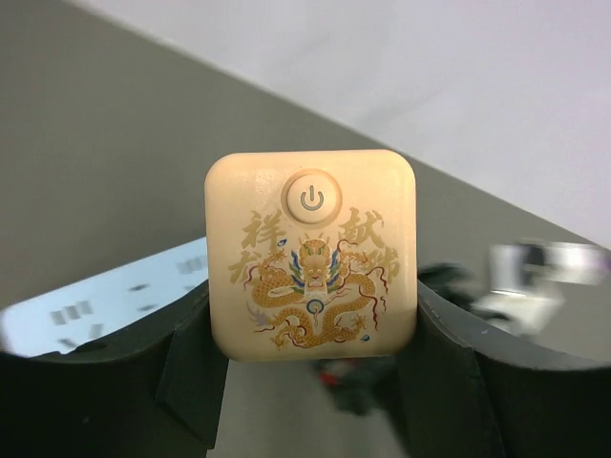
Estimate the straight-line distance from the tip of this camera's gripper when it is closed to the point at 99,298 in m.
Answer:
0.14

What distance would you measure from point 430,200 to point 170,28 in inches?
11.90

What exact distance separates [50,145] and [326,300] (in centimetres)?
24.5

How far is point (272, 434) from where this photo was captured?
25.5 centimetres

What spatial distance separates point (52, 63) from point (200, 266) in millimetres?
185

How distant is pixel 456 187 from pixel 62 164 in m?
0.40

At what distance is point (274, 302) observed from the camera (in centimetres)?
9.6

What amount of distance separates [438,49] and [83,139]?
0.28m

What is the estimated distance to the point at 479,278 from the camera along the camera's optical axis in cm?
41.3

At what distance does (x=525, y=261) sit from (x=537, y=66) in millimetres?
180

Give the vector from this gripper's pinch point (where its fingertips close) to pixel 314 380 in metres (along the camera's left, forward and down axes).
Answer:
(-0.002, 0.133, 0.095)

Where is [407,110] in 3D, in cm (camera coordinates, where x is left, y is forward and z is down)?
(-9.3, 35.8, -11.5)

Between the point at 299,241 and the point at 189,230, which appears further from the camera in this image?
the point at 189,230

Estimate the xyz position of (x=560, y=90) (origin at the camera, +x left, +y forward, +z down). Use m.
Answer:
(-0.217, 0.319, -0.121)

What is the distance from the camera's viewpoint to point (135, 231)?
255 mm

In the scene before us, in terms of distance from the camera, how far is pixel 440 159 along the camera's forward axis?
42.5cm

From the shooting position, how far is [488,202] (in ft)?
1.54

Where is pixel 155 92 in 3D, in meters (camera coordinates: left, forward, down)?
(0.124, 0.297, -0.110)

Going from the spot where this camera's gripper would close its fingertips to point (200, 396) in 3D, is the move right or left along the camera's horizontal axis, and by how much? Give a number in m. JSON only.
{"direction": "left", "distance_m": 0.031}

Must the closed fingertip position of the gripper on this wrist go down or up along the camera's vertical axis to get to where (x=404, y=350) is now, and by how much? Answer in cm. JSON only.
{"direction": "down", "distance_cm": 1.9}

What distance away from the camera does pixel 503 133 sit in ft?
1.23

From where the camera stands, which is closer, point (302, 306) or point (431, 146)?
point (302, 306)

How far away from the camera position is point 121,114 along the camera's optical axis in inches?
10.93

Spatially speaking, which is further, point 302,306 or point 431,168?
point 431,168

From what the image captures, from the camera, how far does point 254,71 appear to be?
0.33 meters

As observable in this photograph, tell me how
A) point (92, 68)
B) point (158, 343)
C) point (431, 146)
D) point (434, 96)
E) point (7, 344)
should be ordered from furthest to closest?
point (431, 146)
point (434, 96)
point (92, 68)
point (7, 344)
point (158, 343)

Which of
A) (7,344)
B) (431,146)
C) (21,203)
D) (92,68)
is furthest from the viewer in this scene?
(431,146)
